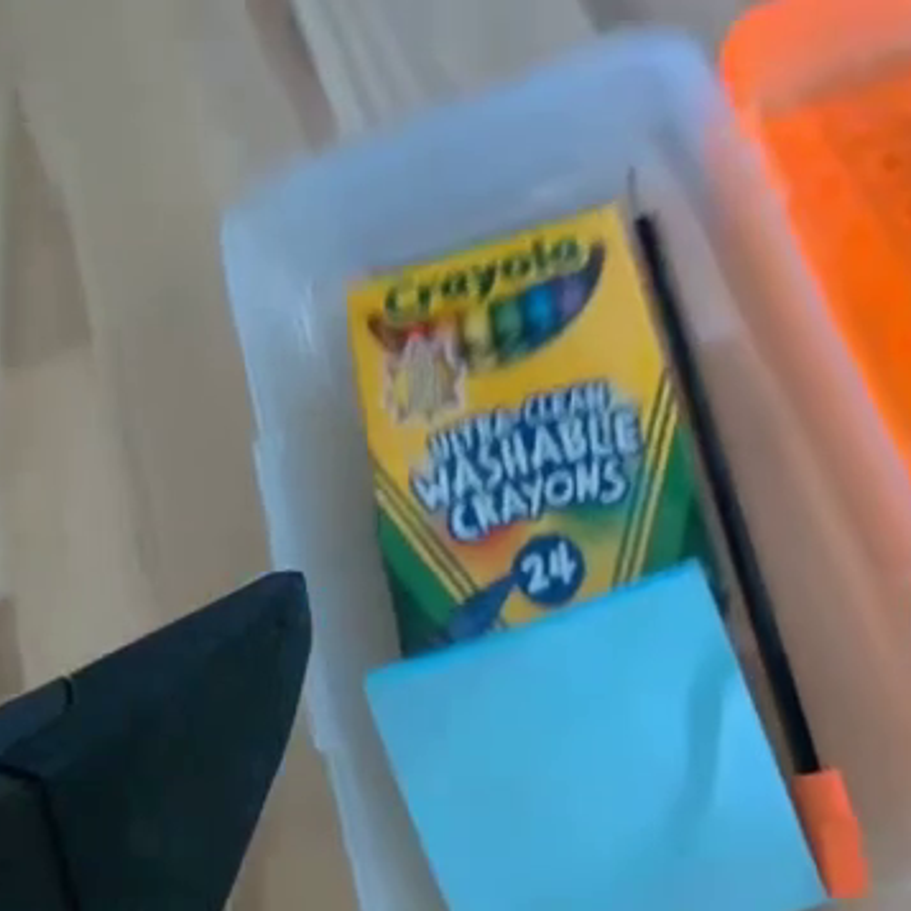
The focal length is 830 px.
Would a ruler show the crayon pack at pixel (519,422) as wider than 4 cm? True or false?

True.

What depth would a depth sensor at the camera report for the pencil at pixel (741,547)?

Around 19.6 cm.

